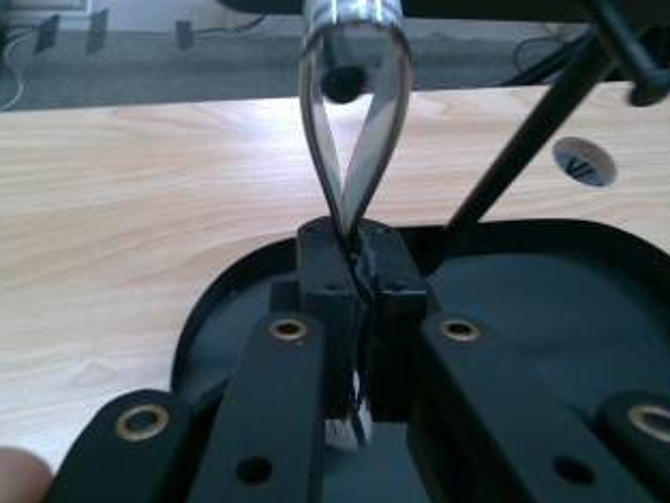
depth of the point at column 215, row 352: 23 cm
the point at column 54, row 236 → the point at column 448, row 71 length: 150 cm
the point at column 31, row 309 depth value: 23 cm
